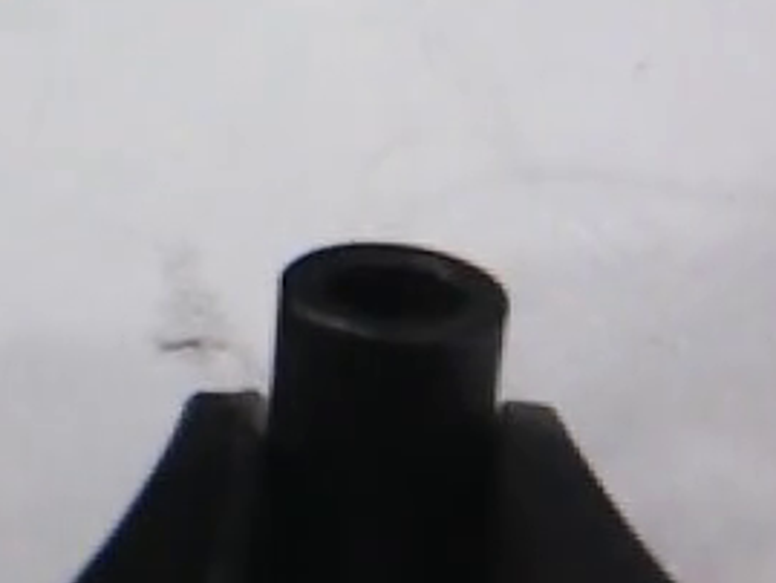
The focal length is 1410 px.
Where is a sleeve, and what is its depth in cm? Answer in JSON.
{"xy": [385, 468], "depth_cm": 10.3}
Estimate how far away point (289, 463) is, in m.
0.10
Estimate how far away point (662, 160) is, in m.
0.36
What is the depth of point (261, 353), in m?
0.37
